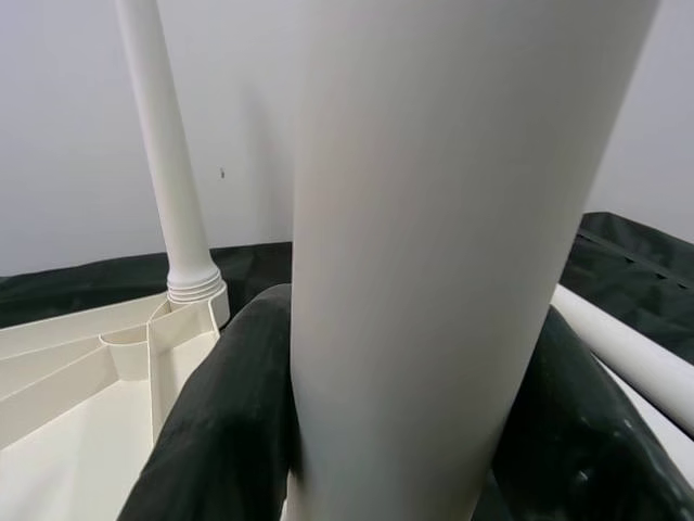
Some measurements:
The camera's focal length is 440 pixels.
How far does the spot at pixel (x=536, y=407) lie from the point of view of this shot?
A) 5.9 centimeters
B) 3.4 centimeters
A)
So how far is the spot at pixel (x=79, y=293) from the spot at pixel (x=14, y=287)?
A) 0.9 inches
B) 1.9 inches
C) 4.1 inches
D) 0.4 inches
C)
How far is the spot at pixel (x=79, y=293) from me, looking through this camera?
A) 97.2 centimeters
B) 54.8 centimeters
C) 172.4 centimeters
B)
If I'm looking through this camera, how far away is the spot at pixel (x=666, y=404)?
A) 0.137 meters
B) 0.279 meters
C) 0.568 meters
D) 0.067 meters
B)
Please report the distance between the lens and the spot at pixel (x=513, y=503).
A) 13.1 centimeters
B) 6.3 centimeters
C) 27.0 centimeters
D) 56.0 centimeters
B)
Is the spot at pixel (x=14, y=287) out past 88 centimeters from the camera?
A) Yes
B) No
B)
